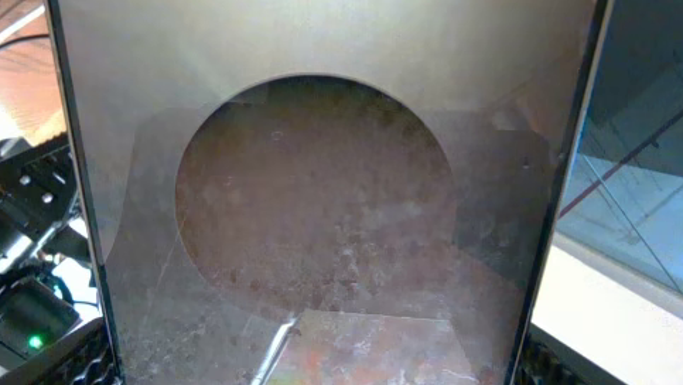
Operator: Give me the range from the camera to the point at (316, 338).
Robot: about 85 millimeters
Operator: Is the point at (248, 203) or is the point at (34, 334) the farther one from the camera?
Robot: the point at (34, 334)
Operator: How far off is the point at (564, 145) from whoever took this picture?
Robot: about 72 millimeters
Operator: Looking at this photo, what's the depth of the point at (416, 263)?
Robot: about 80 millimeters
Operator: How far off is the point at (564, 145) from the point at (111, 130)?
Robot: about 70 millimeters
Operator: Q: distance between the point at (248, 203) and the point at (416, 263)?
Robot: about 30 millimeters
